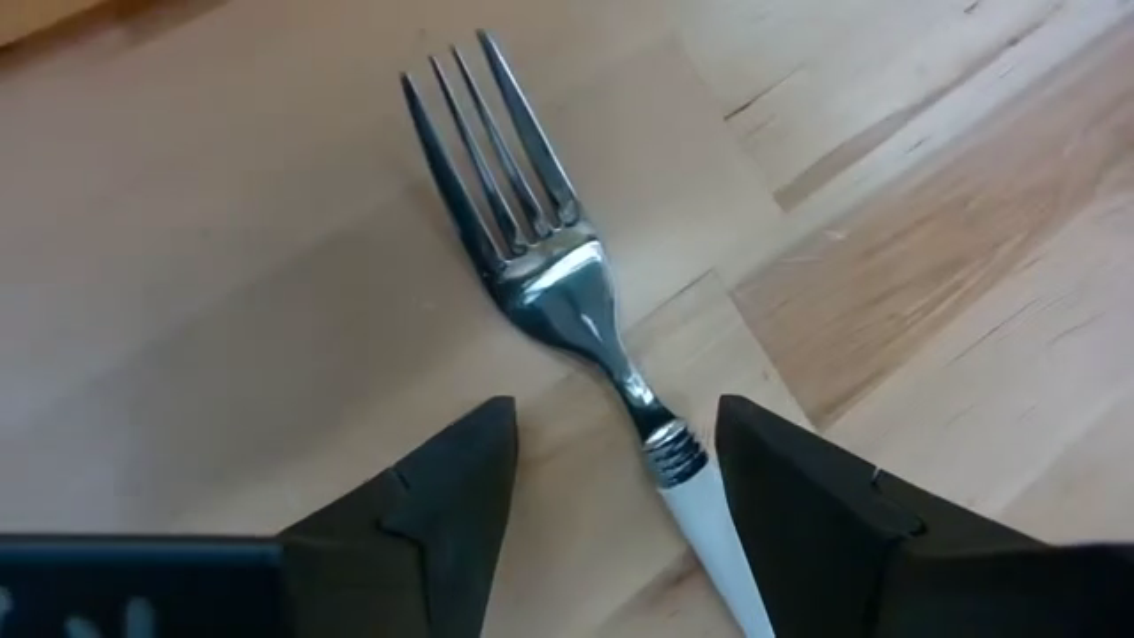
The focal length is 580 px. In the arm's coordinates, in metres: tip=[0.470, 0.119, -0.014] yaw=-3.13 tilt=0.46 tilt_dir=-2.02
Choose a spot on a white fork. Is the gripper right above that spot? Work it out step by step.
White fork: at (585, 319)
Spot straight below the gripper: (623, 424)
Error right in the image ≈ -0.010 m
Error up in the image ≈ 0.018 m
Image right, in the arm's axes = (cos(yaw), sin(yaw)) = (cos(-3.13), sin(-3.13)) = (-1.000, -0.012)
Image up, in the arm's axes = (-sin(yaw), cos(yaw)) = (0.012, -1.000)
Move = error right × image right + error up × image up = -0.010 × (-1.000, -0.012) + 0.018 × (0.012, -1.000) = (0.010, -0.018) m
New position = tip + move = (0.470, 0.119) + (0.010, -0.018) = (0.480, 0.101) m
Length of the move = √(0.010² + (-0.018)²) = 0.021 m
Lined up (within 0.02 m)? 0.021 ≥ 0.02, so no
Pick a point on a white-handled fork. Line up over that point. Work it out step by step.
White-handled fork: at (551, 266)
Spot straight below the gripper: (623, 424)
Error right in the image ≈ -0.017 m
Error up in the image ≈ 0.027 m
Image right, in the arm's axes = (cos(yaw), sin(yaw)) = (cos(-3.13), sin(-3.13)) = (-1.000, -0.012)
Image up, in the arm's axes = (-sin(yaw), cos(yaw)) = (0.012, -1.000)
Move = error right × image right + error up × image up = -0.017 × (-1.000, -0.012) + 0.027 × (0.012, -1.000) = (0.017, -0.027) m
New position = tip + move = (0.470, 0.119) + (0.017, -0.027) = (0.487, 0.092) m
Length of the move = √(0.017² + (-0.027)²) = 0.032 m
Lined up already (within 0.02 m)? 0.032 ≥ 0.02, so no
